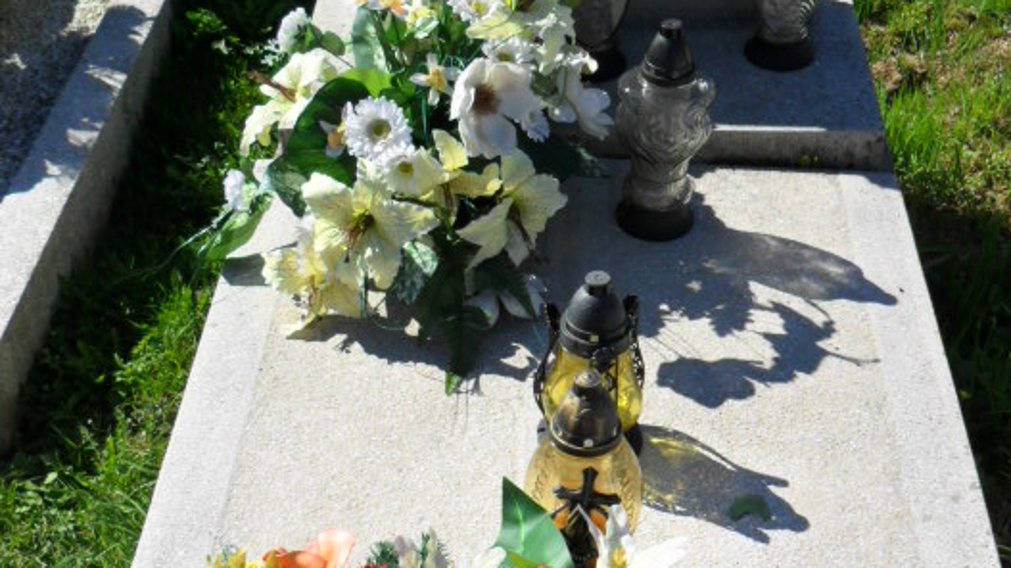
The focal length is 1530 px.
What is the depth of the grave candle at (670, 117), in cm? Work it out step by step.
Edge pixels: (673, 19), (654, 242)
True size ≈ 30.5 cm
Size in the image = sqrt((673 - 654)^2 + (242 - 19)^2) = 224 px
Depth = focal length * true size / size in the image = 1530 * 30.5 / 224 = 208.3 cm
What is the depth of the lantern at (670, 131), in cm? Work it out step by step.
Edge pixels: (670, 20), (652, 241)
True size ≈ 30.2 cm
Size in the image = sqrt((670 - 652)^2 + (241 - 20)^2) = 222 px
Depth = focal length * true size / size in the image = 1530 * 30.2 / 222 = 208.1 cm
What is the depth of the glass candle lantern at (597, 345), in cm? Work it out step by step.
Edge pixels: (592, 272), (635, 445)
True size ≈ 20.7 cm
Size in the image = sqrt((635 - 592)^2 + (445 - 272)^2) = 178 px
Depth = focal length * true size / size in the image = 1530 * 20.7 / 178 = 177.9 cm
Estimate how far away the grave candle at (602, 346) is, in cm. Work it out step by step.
Edge pixels: (591, 272), (636, 446)
True size ≈ 20.8 cm
Size in the image = sqrt((636 - 591)^2 + (446 - 272)^2) = 180 px
Depth = focal length * true size / size in the image = 1530 * 20.8 / 180 = 176.8 cm
